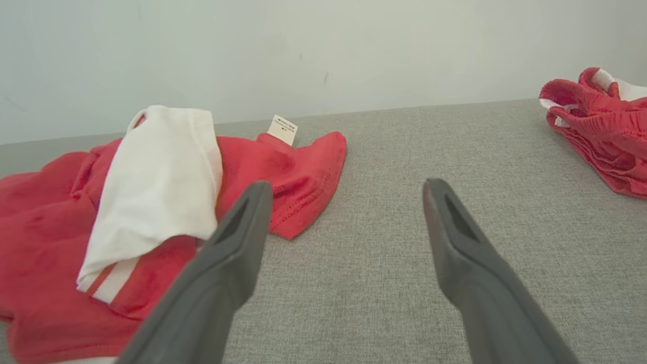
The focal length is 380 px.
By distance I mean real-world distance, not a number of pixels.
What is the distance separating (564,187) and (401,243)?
12.6 centimetres

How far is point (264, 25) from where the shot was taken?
1.878 feet

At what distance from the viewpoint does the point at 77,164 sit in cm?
27.5

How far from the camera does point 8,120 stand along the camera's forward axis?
745 millimetres

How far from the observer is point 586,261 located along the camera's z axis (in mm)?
199

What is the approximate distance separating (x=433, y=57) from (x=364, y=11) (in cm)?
12.0

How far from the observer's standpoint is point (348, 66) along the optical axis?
58.0 cm

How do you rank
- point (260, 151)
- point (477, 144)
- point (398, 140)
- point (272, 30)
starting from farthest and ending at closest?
point (272, 30)
point (398, 140)
point (477, 144)
point (260, 151)

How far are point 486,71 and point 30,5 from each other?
0.714 m

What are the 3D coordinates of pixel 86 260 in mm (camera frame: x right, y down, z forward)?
(-120, 40, 203)

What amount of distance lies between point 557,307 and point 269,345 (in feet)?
0.487

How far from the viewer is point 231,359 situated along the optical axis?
0.642 ft

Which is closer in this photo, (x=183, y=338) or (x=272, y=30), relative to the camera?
(x=183, y=338)

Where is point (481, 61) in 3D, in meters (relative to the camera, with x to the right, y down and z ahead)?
(0.233, -0.179, 0.539)

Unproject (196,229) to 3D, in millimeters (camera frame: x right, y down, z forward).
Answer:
(-70, 26, 219)

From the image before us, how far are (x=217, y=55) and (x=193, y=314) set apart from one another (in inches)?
23.56

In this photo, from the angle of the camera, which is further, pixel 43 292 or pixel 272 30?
pixel 272 30

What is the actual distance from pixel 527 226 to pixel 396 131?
0.174 metres

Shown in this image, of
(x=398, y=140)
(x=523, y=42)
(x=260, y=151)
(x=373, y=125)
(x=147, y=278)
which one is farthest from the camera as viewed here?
(x=523, y=42)

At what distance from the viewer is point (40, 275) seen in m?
0.204

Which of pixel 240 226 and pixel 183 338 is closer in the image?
pixel 183 338

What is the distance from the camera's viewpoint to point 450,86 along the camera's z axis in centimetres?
56.5

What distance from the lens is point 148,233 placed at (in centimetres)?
21.3
